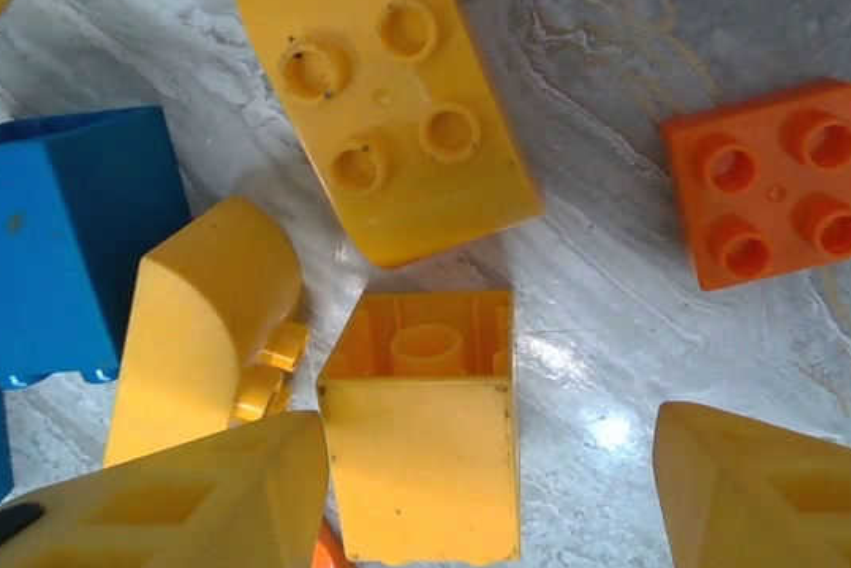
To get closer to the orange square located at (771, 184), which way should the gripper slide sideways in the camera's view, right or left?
Right.

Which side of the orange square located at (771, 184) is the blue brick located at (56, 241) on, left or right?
Left.

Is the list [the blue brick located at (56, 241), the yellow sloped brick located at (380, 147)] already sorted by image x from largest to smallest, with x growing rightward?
No.

